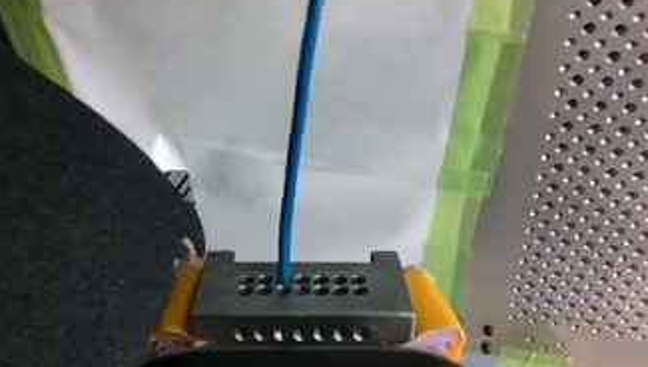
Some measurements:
(1) What distance separates the spot at pixel column 465, row 308 from the camera?
Solution: 25.0 inches.
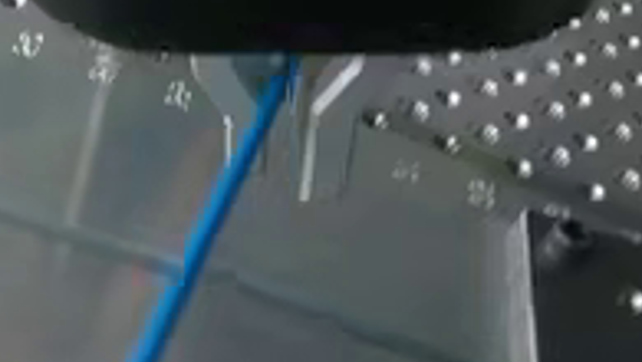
(2) What distance separates the spot at pixel column 251, row 297 from the camera?
Solution: 8.3 inches.
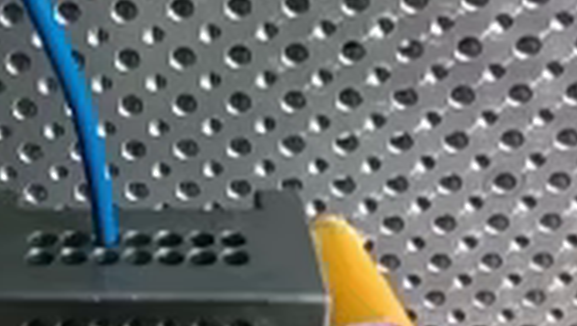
(3) What distance separates the spot at pixel column 473, row 8 from the camera?
Solution: 14.4 inches.
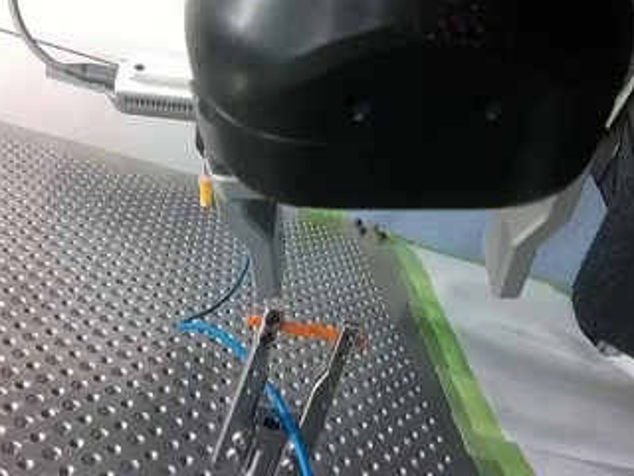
(4) What distance separates the spot at pixel column 232, row 433 from the camera?
Solution: 7.9 inches.
